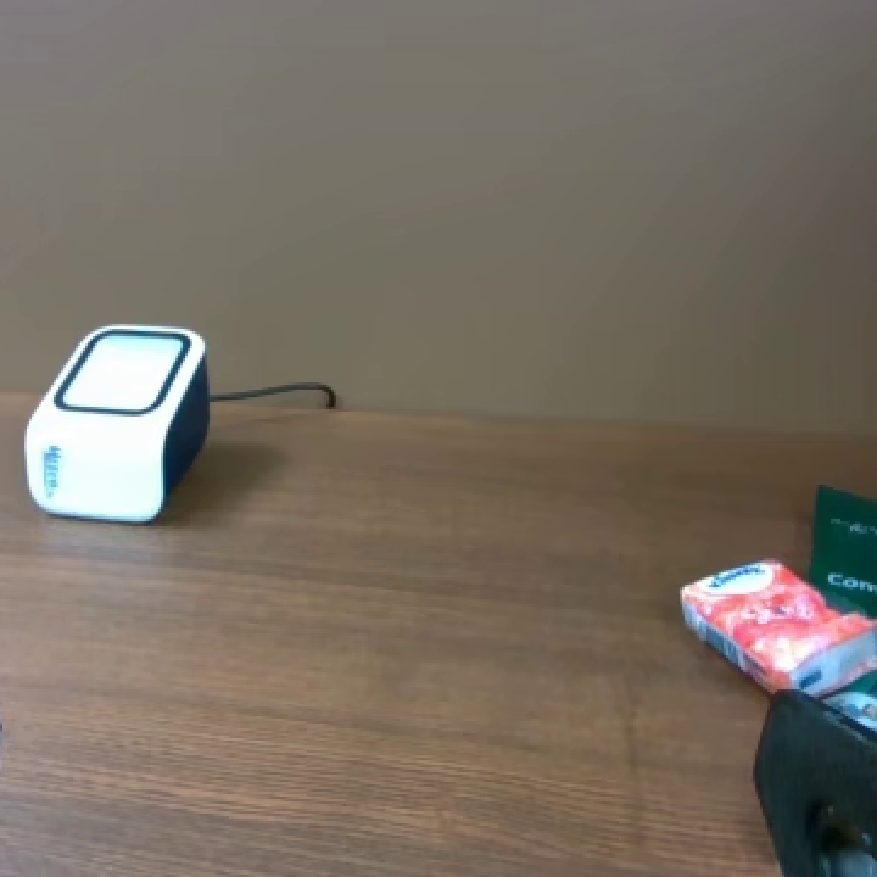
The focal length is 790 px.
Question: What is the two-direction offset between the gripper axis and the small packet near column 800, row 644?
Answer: The sideways and vertical offset from the gripper's axis to the small packet near column 800, row 644 is 7.1 in right and 6.0 in down.

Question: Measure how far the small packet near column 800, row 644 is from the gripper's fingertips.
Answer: The fingertips are 12.2 in from the small packet near column 800, row 644.

